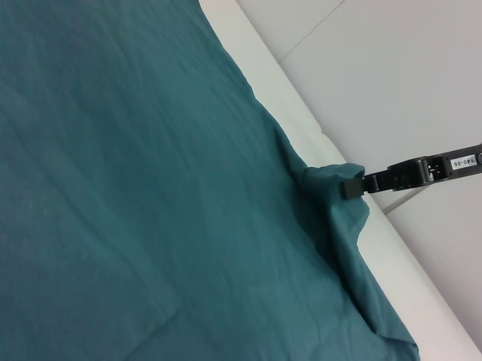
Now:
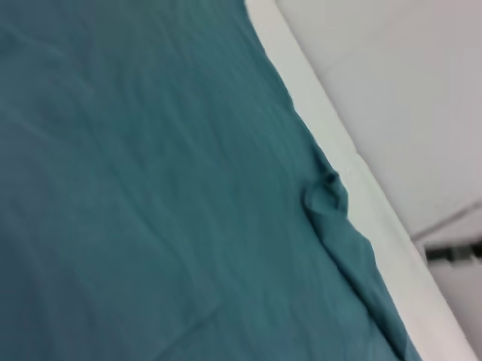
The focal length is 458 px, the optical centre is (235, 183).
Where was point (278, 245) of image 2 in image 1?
[242, 235]
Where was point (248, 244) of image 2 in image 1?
[211, 238]
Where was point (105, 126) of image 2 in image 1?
[44, 136]
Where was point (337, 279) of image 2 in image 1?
[307, 261]
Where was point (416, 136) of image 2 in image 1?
[379, 110]
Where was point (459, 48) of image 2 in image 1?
[412, 19]
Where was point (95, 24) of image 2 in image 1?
[28, 32]
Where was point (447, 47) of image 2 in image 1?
[401, 18]
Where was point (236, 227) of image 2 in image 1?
[197, 223]
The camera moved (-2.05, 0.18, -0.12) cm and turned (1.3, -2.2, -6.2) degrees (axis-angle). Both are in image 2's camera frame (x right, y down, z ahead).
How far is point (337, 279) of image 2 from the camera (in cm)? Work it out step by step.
In image 1: (307, 261)
Lens distortion: small
With the camera's turn undone = (307, 261) rotated by (-1.3, 2.2, 6.2) degrees = (316, 281)
Disparity in x = 316 - 337 = -21 px
Pixels from centre = 316 - 235 = 81 px
Depth = (focal length · move right - pixels from centre · move ahead) / disparity = (458 · (-2.05) - 81 · (-0.12)) / (-21) = (-938.9 - (-9.72)) / (-21) = -929.18 / (-21) = 44.2 cm
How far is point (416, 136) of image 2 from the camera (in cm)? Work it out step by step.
In image 1: (379, 110)
Lens distortion: small
With the camera's turn undone = (379, 110) rotated by (-1.3, 2.2, 6.2) degrees = (405, 137)
Disparity in x = 405 - 416 = -11 px
Pixels from centre = 405 - 235 = 170 px
Depth = (focal length · move right - pixels from centre · move ahead) / disparity = (458 · (-2.05) - 170 · (-0.12)) / (-11) = (-938.9 - (-20.4)) / (-11) = -918.5 / (-11) = 83.5 cm
